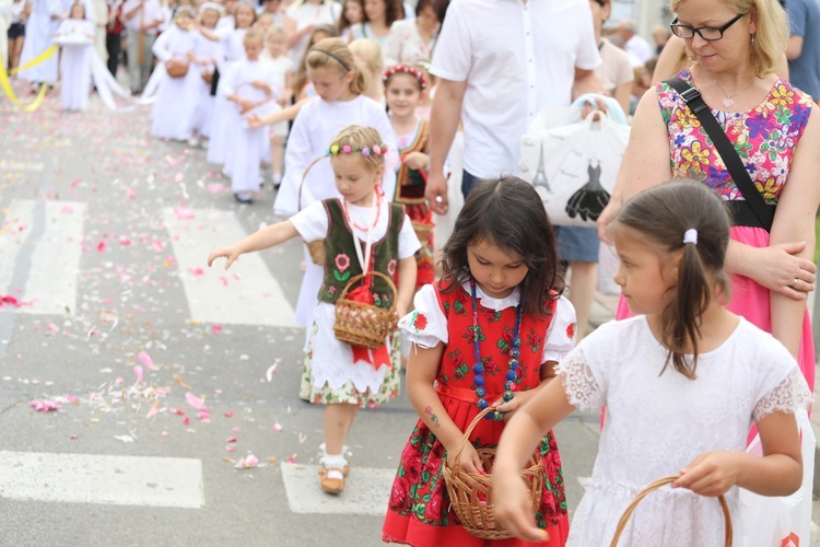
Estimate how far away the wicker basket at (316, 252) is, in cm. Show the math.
Opposite edges: (318, 239), (318, 265)
True size ~ 12.1 cm
Size in the image = 265 - 239 = 26 px
Focal length ~ 1240 px
Distance = focal length * true size / size in the image = 1240 * 12.1 / 26 = 577.1 cm
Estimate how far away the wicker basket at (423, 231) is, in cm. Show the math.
Opposite edges: (421, 221), (421, 242)
True size ~ 12.5 cm
Size in the image = 242 - 221 = 21 px
Distance = focal length * true size / size in the image = 1240 * 12.5 / 21 = 738.1 cm
